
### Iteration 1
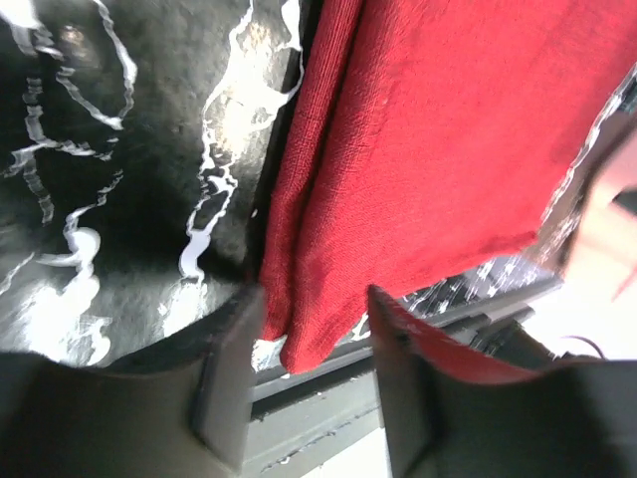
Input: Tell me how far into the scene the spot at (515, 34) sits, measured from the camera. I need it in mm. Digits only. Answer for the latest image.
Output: 164
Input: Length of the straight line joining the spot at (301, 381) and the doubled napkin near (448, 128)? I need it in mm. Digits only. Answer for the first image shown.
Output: 169

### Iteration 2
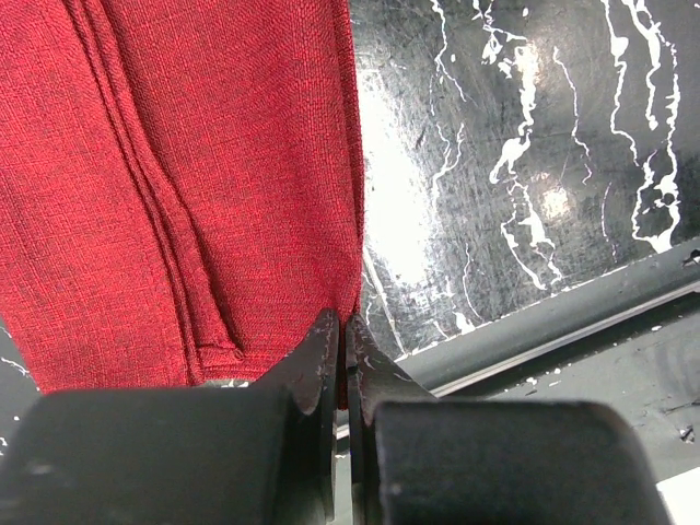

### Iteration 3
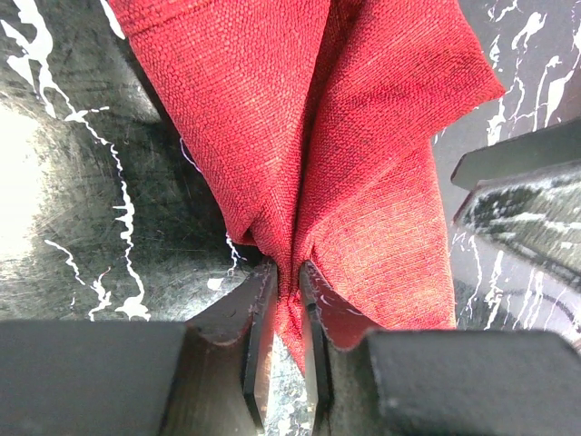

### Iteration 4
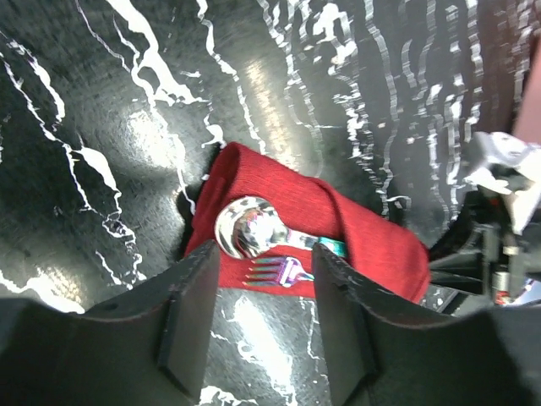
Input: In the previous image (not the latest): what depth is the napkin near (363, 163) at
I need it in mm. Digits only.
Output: 111
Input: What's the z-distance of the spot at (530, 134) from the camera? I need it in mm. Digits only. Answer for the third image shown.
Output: 125
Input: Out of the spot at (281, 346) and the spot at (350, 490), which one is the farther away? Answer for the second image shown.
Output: spot at (281, 346)
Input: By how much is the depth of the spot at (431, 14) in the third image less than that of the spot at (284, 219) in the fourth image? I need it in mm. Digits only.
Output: 124
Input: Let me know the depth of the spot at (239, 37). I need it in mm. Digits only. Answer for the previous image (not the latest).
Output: 88
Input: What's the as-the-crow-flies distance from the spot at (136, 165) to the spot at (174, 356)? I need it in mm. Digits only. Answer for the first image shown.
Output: 52
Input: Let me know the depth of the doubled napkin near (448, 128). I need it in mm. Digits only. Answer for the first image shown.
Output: 171
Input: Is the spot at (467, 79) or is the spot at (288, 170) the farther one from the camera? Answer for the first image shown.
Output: spot at (467, 79)
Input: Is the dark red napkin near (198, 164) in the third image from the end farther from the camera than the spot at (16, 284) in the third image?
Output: Yes
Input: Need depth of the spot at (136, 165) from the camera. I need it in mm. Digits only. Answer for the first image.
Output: 101
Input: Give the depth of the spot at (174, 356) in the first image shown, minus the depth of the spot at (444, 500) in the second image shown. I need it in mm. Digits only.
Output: 48
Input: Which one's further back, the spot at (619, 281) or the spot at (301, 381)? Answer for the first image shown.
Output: spot at (619, 281)
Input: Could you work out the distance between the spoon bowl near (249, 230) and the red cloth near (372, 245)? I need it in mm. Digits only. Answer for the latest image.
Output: 134
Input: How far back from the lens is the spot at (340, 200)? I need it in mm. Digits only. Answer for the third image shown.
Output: 115
